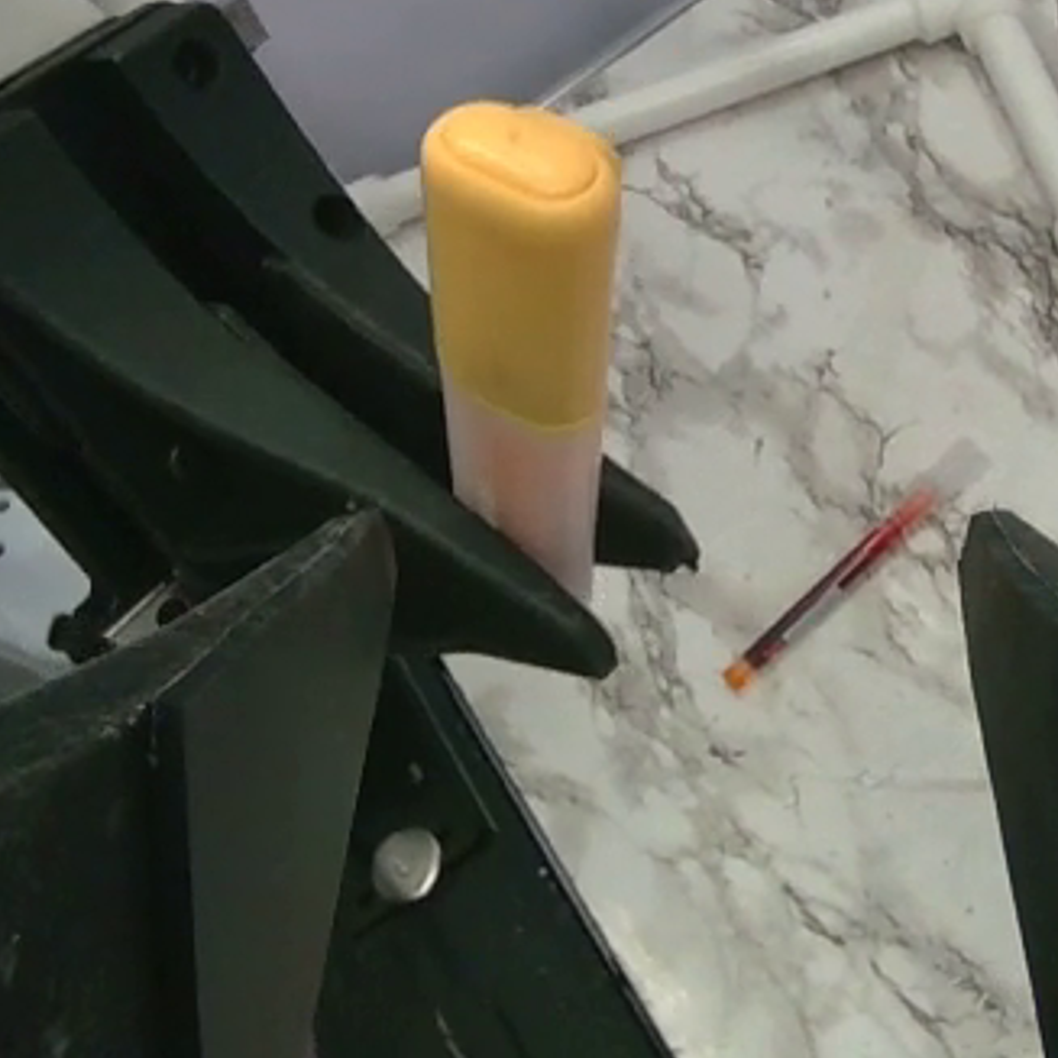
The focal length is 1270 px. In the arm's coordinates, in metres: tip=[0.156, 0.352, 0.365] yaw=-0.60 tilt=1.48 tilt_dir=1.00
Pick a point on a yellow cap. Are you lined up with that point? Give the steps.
Yellow cap: pixel (522, 186)
Spot straight below the gripper: (990, 1002)
Error right in the picture ≈ -0.005 m
Error up in the picture ≈ 0.023 m
Picture right, in the arm's axes = (cos(yaw), sin(yaw)) = (cos(-0.60), sin(-0.60)) = (0.825, -0.565)
Picture up, in the arm's axes = (-sin(yaw), cos(yaw)) = (0.565, 0.825)
Move = error right · picture right + error up · picture up = -0.005 · (0.825, -0.565) + 0.023 · (0.565, 0.825) = (0.009, 0.022) m
Goal = tip + move = (0.156, 0.352) + (0.009, 0.022) = (0.165, 0.374) m
Length of the move = √(0.009² + 0.022²) = 0.024 m
Lined up (within 0.02 m)? 0.024 ≥ 0.02, so no
